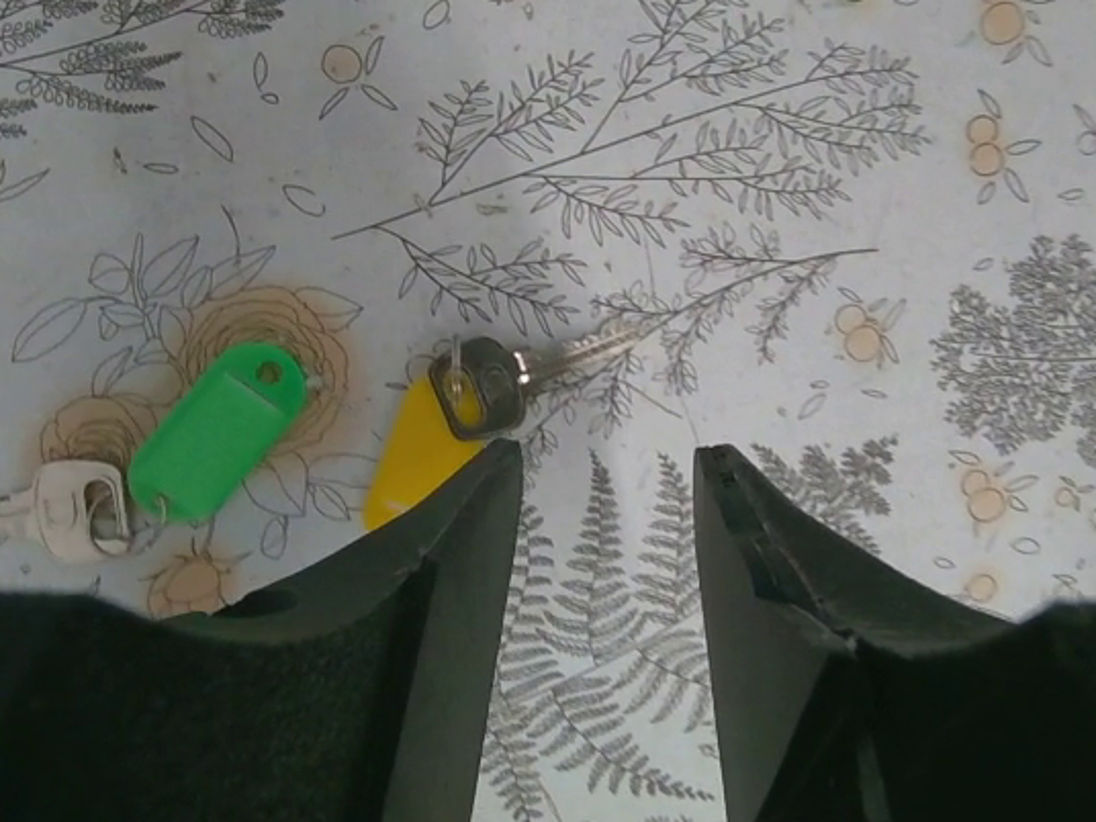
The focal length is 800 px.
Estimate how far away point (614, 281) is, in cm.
20.3
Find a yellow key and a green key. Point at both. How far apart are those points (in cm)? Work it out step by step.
Yellow key: at (424, 452), depth ≈ 19.6 cm
Green key: at (246, 399), depth ≈ 18.8 cm
Offset across the image ≈ 4.2 cm
Depth offset = 19.6 - 18.8 = 0.8 cm
Distance = √(offset across the image² + depth offset²) = √(4.2² + 0.8²) = 4.3 cm
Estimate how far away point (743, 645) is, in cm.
9.5
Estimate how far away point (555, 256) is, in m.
0.200
